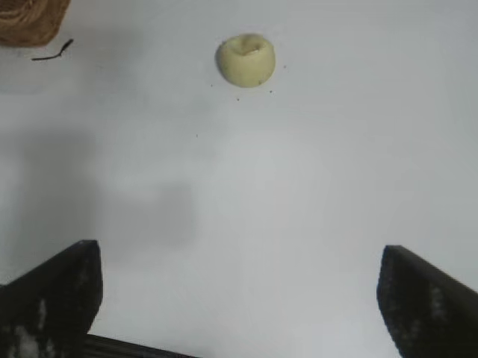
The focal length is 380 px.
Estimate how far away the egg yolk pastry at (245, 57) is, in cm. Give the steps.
Actual size: about 6.0 cm
Edges: (245, 33), (245, 87)
Size in pixels = 87 - 33 = 54 px
Distance = focal length * actual size / size in pixels = 380 * 6.0 / 54 = 42.2 cm
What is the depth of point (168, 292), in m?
0.350
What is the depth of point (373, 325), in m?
0.346
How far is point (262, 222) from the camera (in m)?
0.377
